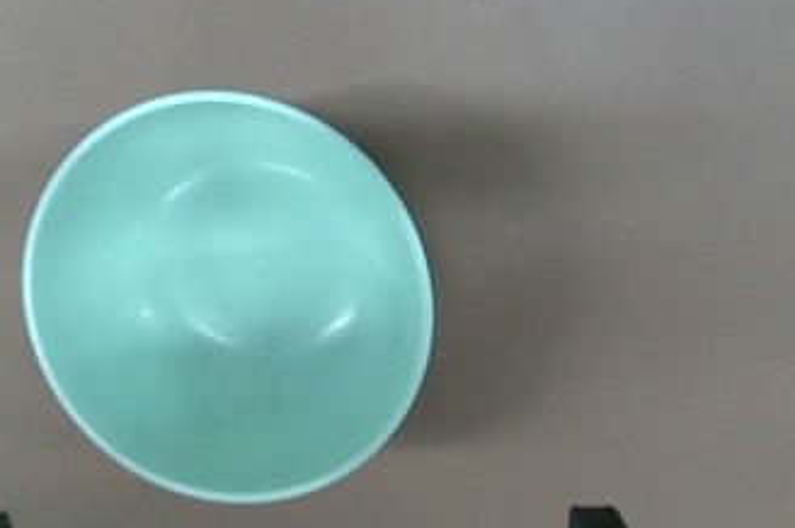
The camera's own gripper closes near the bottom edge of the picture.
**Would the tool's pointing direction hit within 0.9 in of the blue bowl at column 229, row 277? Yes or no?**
no

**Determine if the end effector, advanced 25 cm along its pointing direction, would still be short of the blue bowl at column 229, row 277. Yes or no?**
no

